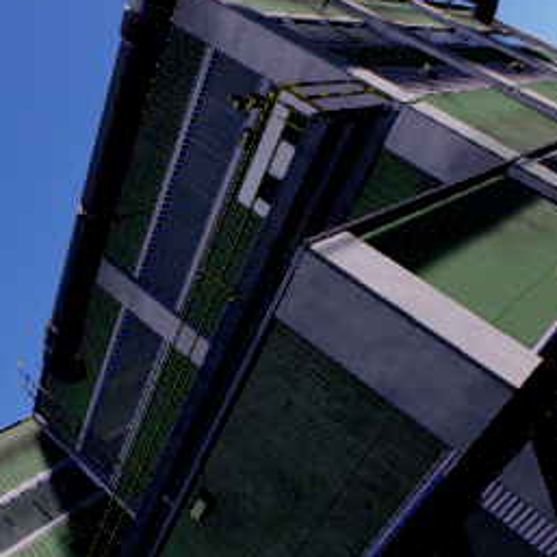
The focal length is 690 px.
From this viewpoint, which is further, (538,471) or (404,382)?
(404,382)

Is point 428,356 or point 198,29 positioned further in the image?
point 198,29

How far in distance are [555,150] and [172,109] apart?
9461mm

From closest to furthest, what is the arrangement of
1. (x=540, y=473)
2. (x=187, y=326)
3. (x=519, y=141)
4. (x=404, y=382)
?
(x=540, y=473) → (x=404, y=382) → (x=519, y=141) → (x=187, y=326)

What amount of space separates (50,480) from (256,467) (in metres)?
16.7

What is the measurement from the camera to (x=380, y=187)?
16134 millimetres

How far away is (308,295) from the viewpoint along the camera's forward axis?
7.94 m

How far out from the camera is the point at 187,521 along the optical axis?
33.6 ft

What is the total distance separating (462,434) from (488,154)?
855 centimetres

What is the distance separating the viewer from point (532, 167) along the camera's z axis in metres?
14.7

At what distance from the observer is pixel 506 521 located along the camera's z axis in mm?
7557

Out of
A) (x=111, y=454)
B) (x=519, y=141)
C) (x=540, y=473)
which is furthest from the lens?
(x=111, y=454)

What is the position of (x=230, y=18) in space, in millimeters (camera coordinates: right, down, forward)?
(-1222, -5951, 16870)

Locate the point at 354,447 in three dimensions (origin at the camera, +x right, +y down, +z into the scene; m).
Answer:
(0.88, 2.06, 8.34)

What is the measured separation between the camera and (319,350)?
8.09 metres

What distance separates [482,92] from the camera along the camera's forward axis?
68.2 ft

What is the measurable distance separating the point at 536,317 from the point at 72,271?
1409cm

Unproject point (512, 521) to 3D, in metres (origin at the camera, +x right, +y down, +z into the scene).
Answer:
(2.45, 2.62, 7.52)

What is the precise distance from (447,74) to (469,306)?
13.9 m

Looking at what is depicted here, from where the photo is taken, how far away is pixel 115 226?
814 inches

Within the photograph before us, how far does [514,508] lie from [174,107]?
46.1 feet

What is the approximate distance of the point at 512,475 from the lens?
7.18 meters

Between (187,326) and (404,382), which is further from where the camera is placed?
(187,326)
